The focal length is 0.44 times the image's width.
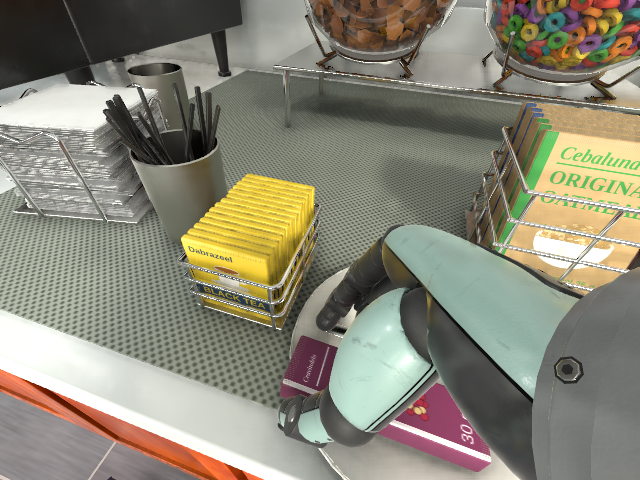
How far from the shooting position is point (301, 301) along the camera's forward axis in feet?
0.81

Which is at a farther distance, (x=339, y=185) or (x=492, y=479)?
(x=339, y=185)

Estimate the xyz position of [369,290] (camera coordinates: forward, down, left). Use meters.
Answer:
(0.173, 0.029, -0.029)

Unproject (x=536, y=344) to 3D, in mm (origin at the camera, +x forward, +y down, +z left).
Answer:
(54, 19, -39)

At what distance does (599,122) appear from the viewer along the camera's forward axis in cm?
23.1

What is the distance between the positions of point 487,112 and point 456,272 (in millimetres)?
656

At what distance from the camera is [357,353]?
0.09 m

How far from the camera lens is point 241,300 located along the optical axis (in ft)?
0.73

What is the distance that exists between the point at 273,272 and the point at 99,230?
0.22 m

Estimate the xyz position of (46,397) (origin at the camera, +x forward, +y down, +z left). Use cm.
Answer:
(59.2, 31.4, 54.5)

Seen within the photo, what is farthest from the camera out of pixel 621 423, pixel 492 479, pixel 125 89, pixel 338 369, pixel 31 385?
pixel 31 385

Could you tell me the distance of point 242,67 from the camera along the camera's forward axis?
79.0 cm

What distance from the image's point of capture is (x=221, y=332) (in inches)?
8.87

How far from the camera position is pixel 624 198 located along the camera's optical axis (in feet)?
0.71

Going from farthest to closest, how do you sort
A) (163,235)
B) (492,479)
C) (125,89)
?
1. (125,89)
2. (163,235)
3. (492,479)

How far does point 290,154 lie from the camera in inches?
17.26

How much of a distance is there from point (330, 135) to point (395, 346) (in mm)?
456

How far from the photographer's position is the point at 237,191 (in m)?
0.23

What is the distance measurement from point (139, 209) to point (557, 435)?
0.37m

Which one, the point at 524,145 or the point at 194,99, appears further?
the point at 194,99

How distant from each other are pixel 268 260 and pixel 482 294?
0.14 metres

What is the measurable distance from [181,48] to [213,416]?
935 mm

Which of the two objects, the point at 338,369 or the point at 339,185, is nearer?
the point at 338,369
